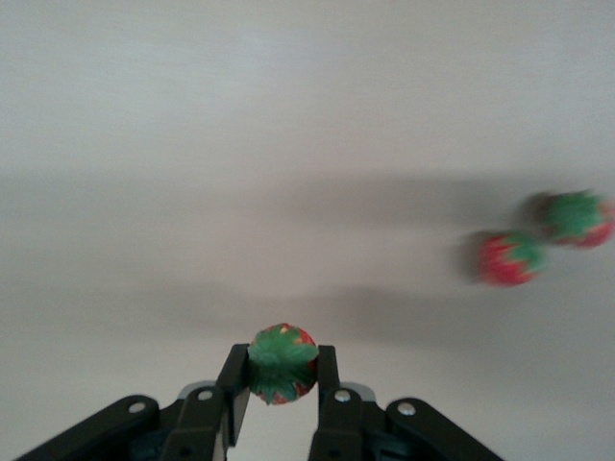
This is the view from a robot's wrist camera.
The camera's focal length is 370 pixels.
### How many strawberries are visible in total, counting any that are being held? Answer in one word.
Three

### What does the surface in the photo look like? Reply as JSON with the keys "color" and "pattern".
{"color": "light grey", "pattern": "plain"}

### Determine whether the surface at column 324, row 439 is located at a distance greater than 7 inches from the camera.
No.

### I need to know if the surface at column 544, row 403 is closer than 20 inches to the camera.
Yes.

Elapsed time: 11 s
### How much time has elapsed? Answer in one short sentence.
The elapsed time is 11 s.

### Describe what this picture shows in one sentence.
A black gripper holds a strawberry between its fingers above a pale surface, with two more strawberries off to the right.

